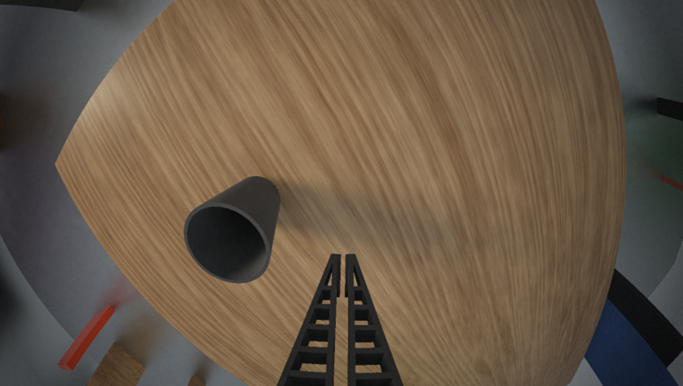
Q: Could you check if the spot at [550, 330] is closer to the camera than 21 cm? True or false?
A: False
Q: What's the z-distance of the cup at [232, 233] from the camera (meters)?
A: 0.226 m
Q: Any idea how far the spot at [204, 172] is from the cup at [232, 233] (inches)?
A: 2.9 in
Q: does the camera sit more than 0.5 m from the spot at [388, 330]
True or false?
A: False
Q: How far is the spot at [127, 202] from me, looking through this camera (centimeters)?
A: 25.5 cm
